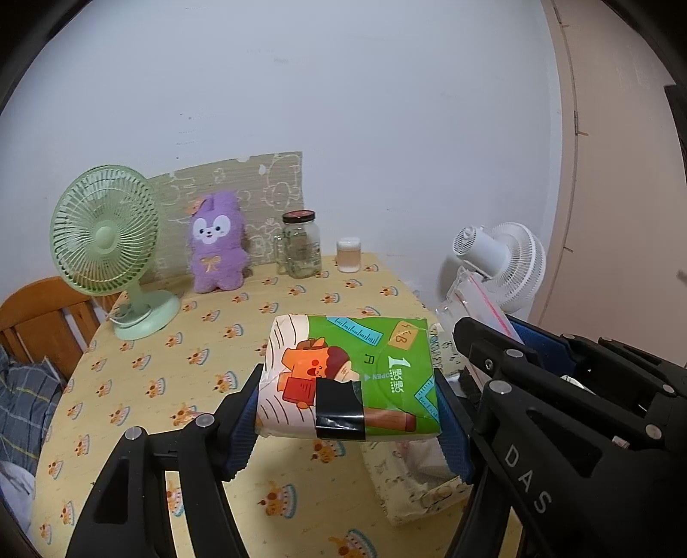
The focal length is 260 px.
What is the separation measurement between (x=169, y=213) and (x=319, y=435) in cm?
65.6

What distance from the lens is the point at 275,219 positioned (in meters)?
0.617

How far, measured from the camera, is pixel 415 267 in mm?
809

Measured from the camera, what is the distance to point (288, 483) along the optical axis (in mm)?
207

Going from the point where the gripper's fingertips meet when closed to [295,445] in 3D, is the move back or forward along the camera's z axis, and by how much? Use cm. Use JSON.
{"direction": "forward", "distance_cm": 11.6}

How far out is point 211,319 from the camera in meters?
0.447

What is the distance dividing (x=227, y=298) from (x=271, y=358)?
18.26 inches

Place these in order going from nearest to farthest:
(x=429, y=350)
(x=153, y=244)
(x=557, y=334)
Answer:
(x=429, y=350) → (x=153, y=244) → (x=557, y=334)

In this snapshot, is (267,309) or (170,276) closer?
(267,309)

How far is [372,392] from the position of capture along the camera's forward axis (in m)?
0.095

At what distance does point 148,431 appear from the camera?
0.231 m

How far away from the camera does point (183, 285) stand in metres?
0.563

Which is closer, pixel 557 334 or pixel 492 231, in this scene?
pixel 492 231

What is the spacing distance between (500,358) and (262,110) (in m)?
0.651

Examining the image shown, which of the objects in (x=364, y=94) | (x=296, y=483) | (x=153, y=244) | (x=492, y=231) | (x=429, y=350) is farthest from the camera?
(x=492, y=231)

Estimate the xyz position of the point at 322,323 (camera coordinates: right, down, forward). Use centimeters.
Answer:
(-1.1, 1.0, 11.8)

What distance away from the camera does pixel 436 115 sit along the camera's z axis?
57.8 cm

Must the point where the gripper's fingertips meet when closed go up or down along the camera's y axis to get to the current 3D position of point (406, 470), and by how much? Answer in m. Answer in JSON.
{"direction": "down", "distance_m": 0.070}

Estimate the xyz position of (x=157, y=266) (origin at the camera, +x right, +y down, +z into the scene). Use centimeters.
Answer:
(-49.6, -8.9, 56.4)

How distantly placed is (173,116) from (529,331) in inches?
28.53

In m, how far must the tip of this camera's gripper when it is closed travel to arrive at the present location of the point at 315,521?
0.170

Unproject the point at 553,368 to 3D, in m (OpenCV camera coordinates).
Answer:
(0.094, 0.031, 0.090)

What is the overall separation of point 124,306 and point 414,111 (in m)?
0.858

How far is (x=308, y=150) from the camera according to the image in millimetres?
554

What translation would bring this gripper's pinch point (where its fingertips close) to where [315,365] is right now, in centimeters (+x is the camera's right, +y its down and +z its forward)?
(-1.2, -0.9, -2.7)

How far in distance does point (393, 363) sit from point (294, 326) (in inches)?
1.81

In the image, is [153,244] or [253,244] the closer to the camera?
[153,244]
